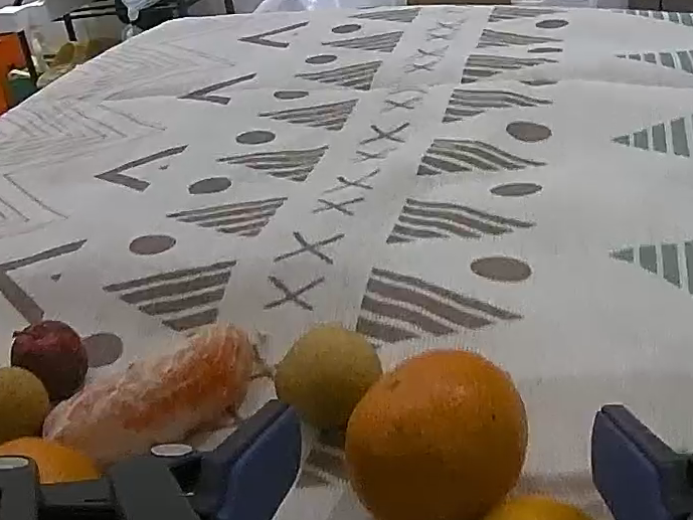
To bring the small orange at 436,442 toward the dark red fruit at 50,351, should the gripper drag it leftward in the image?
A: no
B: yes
B

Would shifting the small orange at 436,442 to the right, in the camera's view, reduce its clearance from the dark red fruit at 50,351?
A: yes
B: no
B

